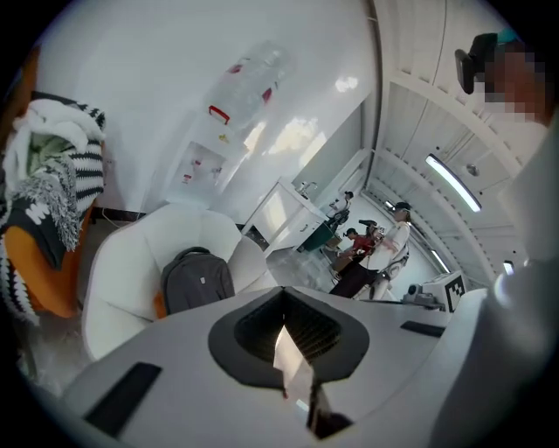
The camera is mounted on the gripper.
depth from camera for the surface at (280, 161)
Estimated at 1.222 metres.
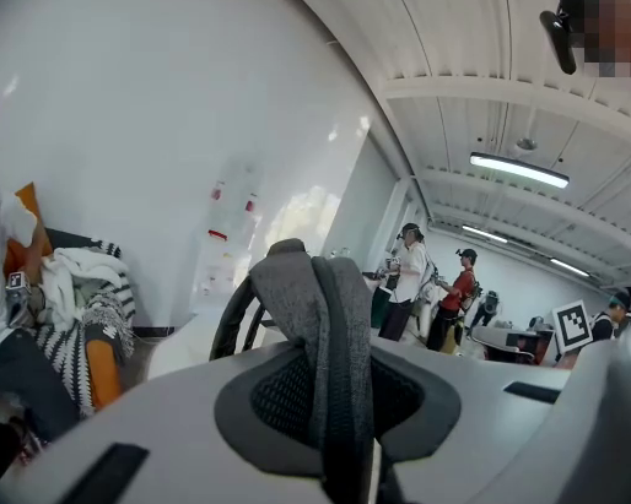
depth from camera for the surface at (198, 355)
Estimated at 0.739 metres.
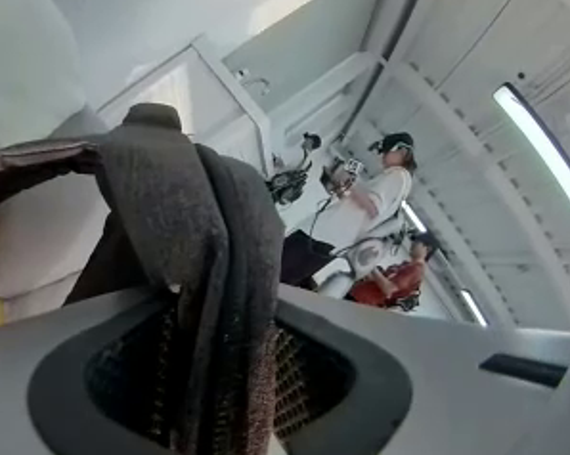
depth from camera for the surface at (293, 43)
Estimated at 1.867 metres.
